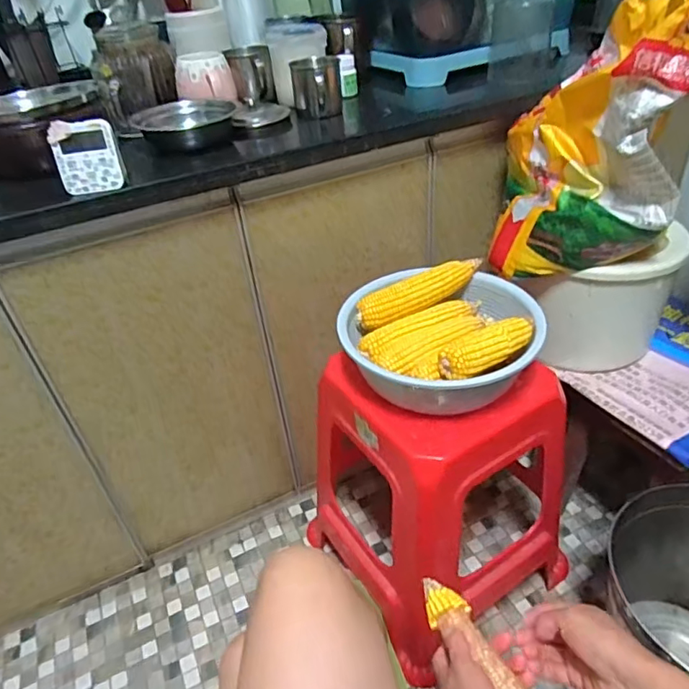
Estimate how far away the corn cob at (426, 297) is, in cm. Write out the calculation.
Edge pixels: (356, 315), (482, 262)
Actual size ≈ 21.4 cm
Size in pixels = sqrt((482 - 356)^2 + (315 - 262)^2) = 137 px
Focal length ≈ 540 px
Depth = focal length * actual size / size in pixels = 540 * 21.4 / 137 = 84.4 cm
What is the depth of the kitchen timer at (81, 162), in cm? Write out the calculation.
Edge pixels: (53, 157), (122, 157)
Actual size ≈ 8.5 cm
Size in pixels = 122 - 53 = 69 px
Depth = focal length * actual size / size in pixels = 540 * 8.5 / 69 = 66.5 cm
